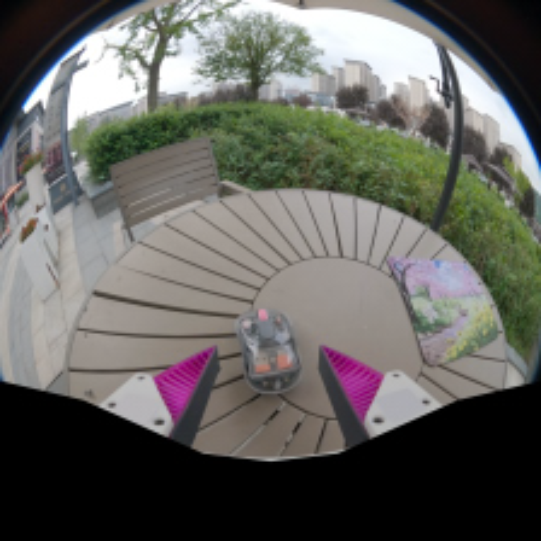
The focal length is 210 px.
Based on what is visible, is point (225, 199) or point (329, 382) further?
point (225, 199)

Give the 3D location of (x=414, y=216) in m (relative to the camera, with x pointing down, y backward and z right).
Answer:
(-0.411, -1.309, 1.099)

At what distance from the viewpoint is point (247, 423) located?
16.5cm

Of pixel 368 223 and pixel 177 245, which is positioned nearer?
pixel 177 245

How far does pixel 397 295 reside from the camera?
28.8 cm

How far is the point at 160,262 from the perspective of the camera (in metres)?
0.334

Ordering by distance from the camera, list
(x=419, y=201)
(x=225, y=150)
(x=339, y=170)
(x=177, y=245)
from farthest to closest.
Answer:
(x=225, y=150) → (x=339, y=170) → (x=419, y=201) → (x=177, y=245)

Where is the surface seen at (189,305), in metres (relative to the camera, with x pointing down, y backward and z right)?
(0.049, -0.272, -0.111)

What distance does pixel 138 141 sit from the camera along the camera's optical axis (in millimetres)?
2186

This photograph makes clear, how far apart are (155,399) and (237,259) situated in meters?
0.281

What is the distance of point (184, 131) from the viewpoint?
8.741 ft

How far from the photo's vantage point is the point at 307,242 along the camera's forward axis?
0.381m

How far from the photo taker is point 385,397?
0.247ft

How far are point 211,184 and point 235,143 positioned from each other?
1533 millimetres

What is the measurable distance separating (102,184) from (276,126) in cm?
257.2

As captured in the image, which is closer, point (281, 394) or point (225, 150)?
point (281, 394)

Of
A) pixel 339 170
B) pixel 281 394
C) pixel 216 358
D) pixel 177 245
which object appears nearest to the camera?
pixel 216 358

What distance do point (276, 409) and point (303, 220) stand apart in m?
0.360

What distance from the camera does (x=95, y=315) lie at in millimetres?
240

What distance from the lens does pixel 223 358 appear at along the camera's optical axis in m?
0.223

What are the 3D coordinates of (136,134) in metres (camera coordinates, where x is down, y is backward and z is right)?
(-1.970, -2.077, -1.952)

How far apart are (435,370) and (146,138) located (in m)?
3.596

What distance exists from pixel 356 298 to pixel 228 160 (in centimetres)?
236.2
